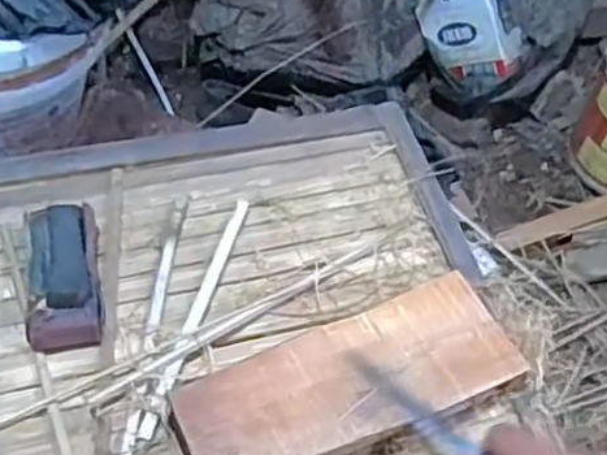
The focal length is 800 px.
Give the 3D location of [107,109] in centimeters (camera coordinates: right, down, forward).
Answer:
(-24.9, -14.9, 100.4)

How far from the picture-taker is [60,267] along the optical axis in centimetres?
52.6

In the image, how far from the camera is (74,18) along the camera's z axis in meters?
0.717

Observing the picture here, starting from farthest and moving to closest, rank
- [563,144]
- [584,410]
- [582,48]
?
[582,48] > [563,144] > [584,410]

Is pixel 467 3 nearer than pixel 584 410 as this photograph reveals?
No

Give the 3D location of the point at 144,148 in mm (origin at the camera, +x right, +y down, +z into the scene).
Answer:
(-127, -63, 633)

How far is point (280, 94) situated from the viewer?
1.158 meters

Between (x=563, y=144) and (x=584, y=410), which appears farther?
(x=563, y=144)

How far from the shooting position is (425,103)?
125.2 cm

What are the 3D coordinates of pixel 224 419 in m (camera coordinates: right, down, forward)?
(-0.049, 0.119, 0.493)

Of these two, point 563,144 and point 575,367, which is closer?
point 575,367

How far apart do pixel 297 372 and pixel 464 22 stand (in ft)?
2.571

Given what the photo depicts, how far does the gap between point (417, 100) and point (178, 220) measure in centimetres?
73.2

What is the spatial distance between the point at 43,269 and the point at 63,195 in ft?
0.296

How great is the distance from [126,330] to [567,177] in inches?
32.93

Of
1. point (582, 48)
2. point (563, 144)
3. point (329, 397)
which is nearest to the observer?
point (329, 397)

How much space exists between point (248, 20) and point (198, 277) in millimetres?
694

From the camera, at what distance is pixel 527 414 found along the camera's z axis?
55.5cm

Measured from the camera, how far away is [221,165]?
64.4cm

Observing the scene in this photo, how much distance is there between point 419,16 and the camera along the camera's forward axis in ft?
3.876

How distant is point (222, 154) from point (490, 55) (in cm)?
63.4

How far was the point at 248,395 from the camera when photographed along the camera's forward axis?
50.5 cm

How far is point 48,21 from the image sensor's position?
0.712m
